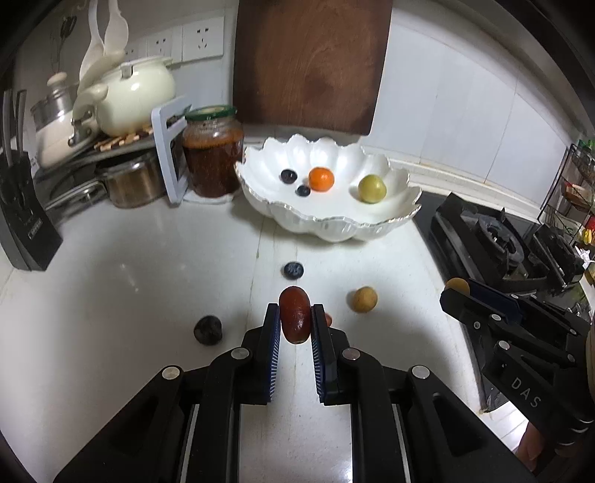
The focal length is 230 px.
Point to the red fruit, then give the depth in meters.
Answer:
(295, 314), 0.110 meters

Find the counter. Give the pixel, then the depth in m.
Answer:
(130, 268), 0.247 m

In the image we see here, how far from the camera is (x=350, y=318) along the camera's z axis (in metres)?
0.227

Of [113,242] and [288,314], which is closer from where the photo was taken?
[288,314]

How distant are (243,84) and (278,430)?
49.0 cm

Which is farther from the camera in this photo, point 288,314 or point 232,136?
point 232,136

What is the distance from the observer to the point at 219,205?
35.0 centimetres

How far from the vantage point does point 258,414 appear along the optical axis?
0.507 ft

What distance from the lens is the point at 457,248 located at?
303 mm

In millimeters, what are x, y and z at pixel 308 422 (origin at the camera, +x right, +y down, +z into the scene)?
(12, 143, 152)

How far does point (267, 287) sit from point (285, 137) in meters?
0.335

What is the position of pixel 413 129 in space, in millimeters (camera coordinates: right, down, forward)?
(262, -269, 399)

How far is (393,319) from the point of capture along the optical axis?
227 mm

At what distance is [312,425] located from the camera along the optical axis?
0.150 metres

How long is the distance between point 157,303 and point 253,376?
207 mm

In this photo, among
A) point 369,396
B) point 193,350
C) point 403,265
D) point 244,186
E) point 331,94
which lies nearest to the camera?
point 369,396

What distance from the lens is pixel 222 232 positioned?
0.306m

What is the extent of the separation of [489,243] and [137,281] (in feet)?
1.686

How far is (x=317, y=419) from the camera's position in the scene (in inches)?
6.07
